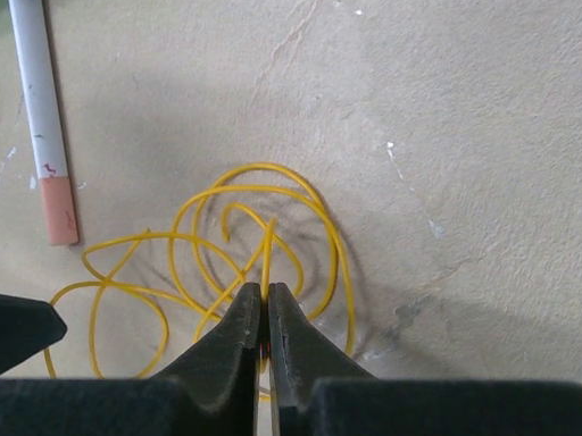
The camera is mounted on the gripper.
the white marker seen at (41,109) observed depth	21.6 centimeters.
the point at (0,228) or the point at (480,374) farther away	The point at (0,228).
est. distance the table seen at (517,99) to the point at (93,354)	20.2 centimeters.
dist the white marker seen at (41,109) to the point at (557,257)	20.7 centimeters.
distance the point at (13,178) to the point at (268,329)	19.8 centimeters.
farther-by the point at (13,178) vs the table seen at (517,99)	11.2 centimeters.
